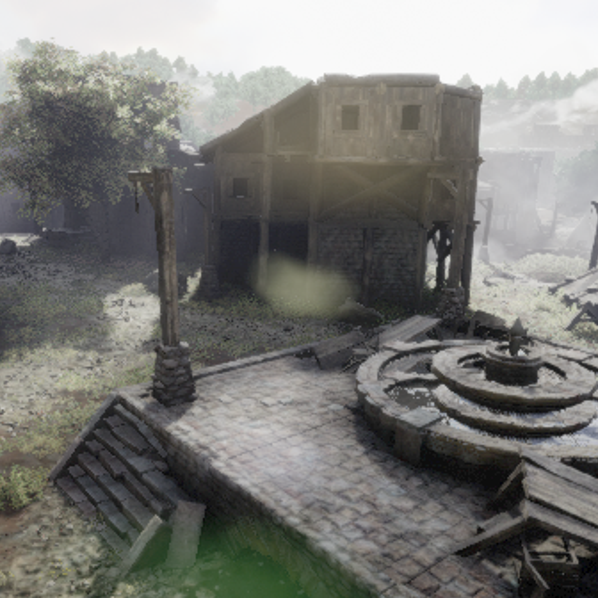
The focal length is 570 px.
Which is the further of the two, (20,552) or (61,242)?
(61,242)

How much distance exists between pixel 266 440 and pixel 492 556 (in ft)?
15.0

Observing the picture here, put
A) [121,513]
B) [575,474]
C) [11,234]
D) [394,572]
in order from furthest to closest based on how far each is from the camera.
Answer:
[11,234]
[121,513]
[575,474]
[394,572]

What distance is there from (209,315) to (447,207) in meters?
11.8

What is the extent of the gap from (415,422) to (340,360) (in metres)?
5.23

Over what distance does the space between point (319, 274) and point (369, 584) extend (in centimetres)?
2067

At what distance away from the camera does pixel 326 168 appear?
26066 millimetres

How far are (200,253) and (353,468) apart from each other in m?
31.7

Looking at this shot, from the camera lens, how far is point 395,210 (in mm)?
26393

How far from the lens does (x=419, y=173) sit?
24.3 metres

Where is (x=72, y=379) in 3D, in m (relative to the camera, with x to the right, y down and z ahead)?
(-6.70, 2.43, 16.50)

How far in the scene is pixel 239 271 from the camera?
31.8 m

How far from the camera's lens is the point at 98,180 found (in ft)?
102

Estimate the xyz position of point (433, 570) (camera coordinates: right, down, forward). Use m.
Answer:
(1.76, 3.57, 7.15)

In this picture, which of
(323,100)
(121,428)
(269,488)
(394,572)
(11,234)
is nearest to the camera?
(394,572)

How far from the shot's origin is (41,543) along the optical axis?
31.7 ft

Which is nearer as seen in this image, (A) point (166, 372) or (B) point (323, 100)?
(A) point (166, 372)

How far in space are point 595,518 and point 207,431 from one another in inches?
264

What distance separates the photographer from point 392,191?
86.0 feet

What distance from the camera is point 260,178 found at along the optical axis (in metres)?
28.6

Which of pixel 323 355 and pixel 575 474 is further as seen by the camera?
pixel 323 355

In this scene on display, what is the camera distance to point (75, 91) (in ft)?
91.2

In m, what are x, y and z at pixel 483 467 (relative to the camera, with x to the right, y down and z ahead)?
(3.02, 2.79, 9.16)
